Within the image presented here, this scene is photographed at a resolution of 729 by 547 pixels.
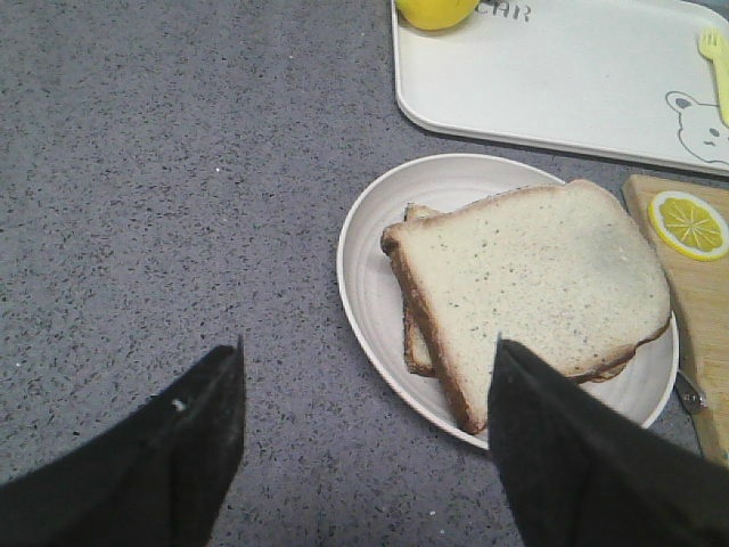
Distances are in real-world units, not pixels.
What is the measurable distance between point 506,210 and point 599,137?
0.198 m

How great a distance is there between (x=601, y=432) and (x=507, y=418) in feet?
0.084

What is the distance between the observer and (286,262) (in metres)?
0.323

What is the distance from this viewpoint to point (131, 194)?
32.9 centimetres

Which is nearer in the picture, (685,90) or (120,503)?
(120,503)

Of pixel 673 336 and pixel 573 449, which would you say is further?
pixel 673 336

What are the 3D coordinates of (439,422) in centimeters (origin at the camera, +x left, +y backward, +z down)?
(-3.4, -25.7, 8.0)

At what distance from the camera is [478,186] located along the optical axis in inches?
14.93

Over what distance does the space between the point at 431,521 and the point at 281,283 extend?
0.468 feet

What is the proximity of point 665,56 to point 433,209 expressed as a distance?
0.354 metres

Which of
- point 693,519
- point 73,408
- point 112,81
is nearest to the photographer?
point 693,519

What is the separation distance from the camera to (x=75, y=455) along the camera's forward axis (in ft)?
0.240

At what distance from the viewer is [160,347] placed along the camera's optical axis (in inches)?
10.97

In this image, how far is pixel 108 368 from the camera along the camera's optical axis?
26.7 cm

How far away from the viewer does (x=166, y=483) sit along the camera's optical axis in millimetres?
78

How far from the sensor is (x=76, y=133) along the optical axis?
1.137ft

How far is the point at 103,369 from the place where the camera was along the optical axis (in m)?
0.267

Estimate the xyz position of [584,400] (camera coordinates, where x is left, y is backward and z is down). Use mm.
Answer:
(-34, -88, 24)

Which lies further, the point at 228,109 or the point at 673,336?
the point at 228,109

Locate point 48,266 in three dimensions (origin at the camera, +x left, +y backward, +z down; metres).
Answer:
(0.164, -0.292, 0.009)

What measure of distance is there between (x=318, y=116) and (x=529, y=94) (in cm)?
18.9

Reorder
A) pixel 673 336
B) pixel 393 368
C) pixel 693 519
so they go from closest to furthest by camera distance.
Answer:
pixel 693 519 < pixel 393 368 < pixel 673 336

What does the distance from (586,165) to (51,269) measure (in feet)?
1.220
